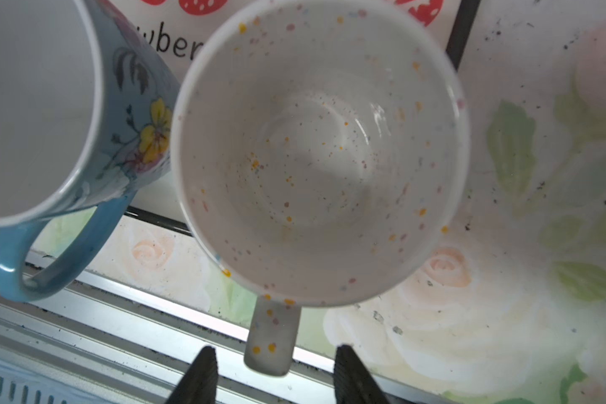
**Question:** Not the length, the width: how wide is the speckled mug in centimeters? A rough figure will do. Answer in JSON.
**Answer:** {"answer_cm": 9}

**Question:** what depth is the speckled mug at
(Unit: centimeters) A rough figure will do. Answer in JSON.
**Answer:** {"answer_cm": 17}

